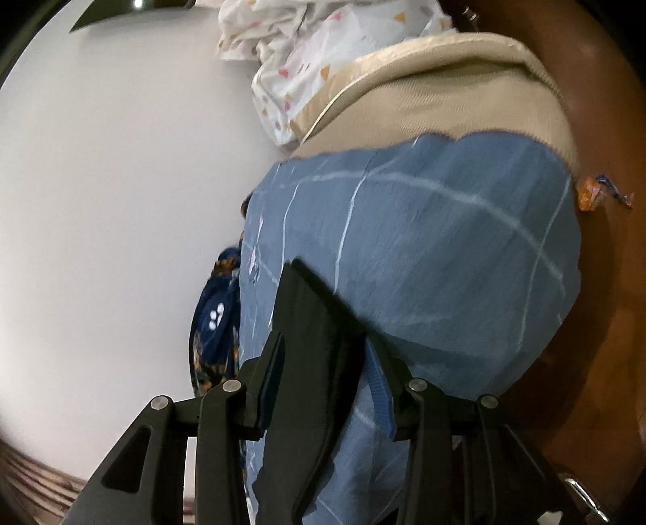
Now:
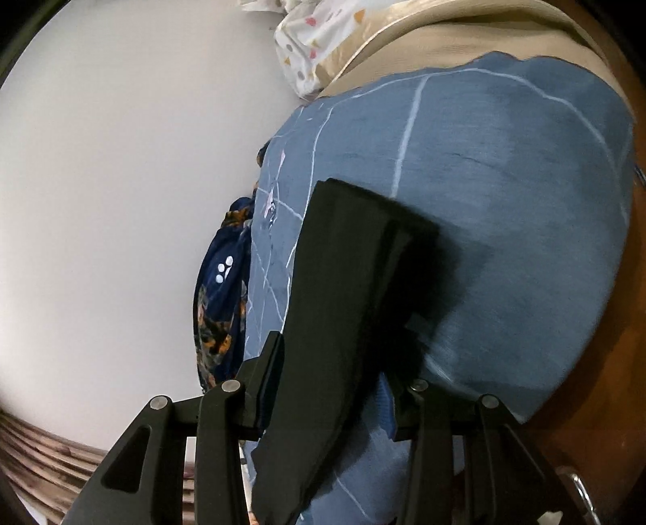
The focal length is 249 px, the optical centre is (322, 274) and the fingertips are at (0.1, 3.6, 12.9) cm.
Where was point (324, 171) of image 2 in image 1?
[291, 249]
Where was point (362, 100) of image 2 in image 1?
[318, 185]
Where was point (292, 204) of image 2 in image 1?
[271, 267]
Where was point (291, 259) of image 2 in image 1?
[271, 321]
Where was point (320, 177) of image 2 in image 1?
[288, 256]
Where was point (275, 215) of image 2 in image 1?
[257, 273]
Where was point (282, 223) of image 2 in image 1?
[264, 283]
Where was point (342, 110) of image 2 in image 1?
[304, 191]
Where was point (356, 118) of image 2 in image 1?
[313, 206]
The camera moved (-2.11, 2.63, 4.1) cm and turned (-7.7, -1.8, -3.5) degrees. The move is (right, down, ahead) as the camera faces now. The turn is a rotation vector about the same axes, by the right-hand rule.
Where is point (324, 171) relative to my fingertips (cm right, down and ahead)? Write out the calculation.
Match in image 1: (291, 249)
Lens distortion: too large to triangulate
Depth ~ 19.0 cm
Right of the camera ~ 0.1 cm
Down from the camera ~ -8.4 cm
From the fingertips = (right, down, depth) - fingertips = (0.1, -8.4, 19.0) - (0.1, 3.6, 12.9) = (0.0, -12.0, 6.1) cm
Would the fingertips close on that exact spot? no
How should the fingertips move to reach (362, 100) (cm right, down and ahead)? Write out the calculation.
Match in image 1: (318, 185)
Lens distortion: too large to triangulate
Depth ~ 14.2 cm
Right of the camera ~ 2.8 cm
Down from the camera ~ -12.2 cm
From the fingertips = (right, down, depth) - fingertips = (2.8, -12.2, 14.2) - (0.1, 3.6, 12.9) = (2.7, -15.8, 1.3) cm
Would the fingertips close on that exact spot? no
